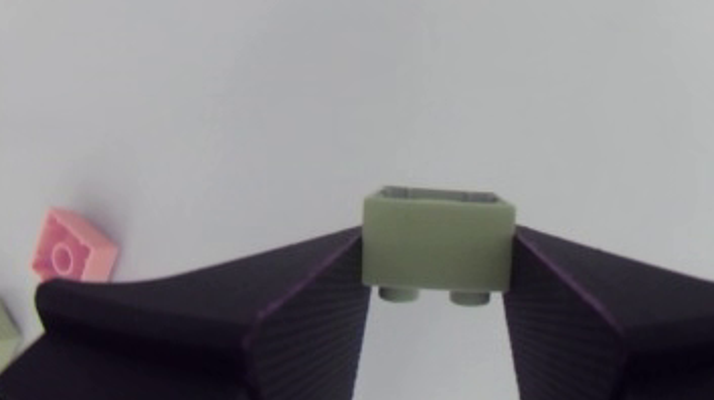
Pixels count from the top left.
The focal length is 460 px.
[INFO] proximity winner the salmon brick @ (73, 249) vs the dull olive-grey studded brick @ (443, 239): the dull olive-grey studded brick
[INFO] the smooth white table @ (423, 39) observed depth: 17.8 centimeters
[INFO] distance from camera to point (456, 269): 9.4 centimeters
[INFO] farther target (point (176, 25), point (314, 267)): point (176, 25)
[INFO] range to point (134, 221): 18.6 centimeters
